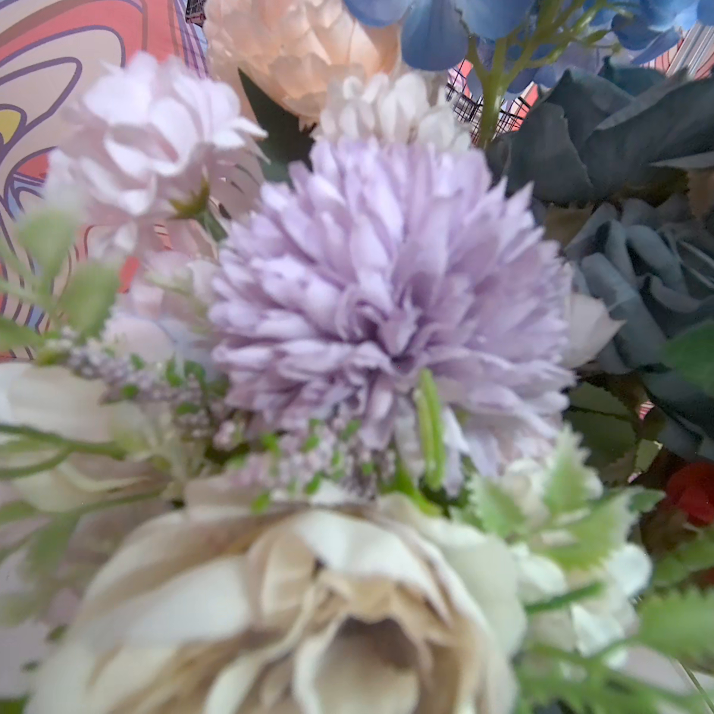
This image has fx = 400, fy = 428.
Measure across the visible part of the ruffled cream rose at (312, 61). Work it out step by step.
Actual span ≈ 6.3 cm
Edges: (210, 61), (397, 61)
Span in the image = 397 - 210 = 187 px
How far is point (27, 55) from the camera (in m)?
0.374
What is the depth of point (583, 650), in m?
0.069
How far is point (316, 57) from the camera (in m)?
0.120
